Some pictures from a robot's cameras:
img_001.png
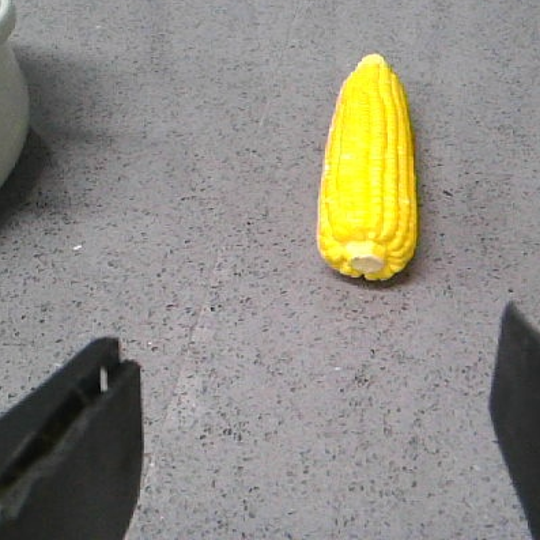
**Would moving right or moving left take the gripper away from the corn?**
left

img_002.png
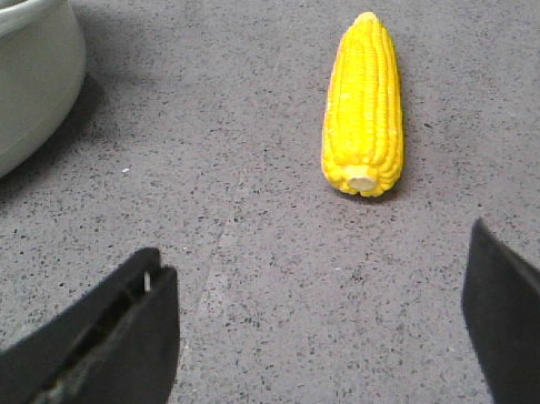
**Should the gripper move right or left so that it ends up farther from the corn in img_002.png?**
left

